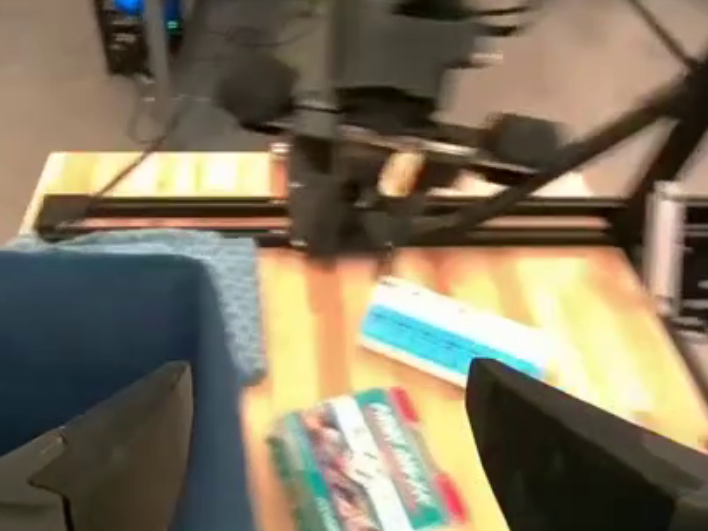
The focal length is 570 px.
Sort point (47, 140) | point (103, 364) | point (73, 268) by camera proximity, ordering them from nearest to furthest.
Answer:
point (73, 268) → point (103, 364) → point (47, 140)

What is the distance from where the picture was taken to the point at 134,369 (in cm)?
39.6

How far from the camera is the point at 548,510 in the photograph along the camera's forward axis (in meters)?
0.083

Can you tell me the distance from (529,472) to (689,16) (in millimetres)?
3994

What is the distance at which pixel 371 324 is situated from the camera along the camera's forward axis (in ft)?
1.997

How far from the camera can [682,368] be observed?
25.73 inches

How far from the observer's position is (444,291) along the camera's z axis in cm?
69.1

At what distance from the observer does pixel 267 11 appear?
2.681 meters

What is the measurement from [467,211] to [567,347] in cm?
19.6

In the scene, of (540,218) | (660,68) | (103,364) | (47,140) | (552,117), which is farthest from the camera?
(660,68)

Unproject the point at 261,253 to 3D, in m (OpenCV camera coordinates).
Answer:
(-0.117, -0.015, 0.701)

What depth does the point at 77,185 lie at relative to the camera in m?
0.748

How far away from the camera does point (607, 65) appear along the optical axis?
2948 millimetres

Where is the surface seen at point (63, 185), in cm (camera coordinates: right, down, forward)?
(-40.5, -11.2, 74.5)

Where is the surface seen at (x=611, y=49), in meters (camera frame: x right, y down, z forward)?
(1.286, -1.089, 3.062)

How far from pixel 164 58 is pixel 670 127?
1699 mm

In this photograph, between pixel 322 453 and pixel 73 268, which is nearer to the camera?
pixel 73 268

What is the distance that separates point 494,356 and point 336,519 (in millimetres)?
243

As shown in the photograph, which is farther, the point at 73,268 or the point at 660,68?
the point at 660,68

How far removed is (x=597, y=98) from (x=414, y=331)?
2.505m

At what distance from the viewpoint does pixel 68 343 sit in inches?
14.71

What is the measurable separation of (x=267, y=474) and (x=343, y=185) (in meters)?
0.324

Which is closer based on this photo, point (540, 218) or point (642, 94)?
point (540, 218)
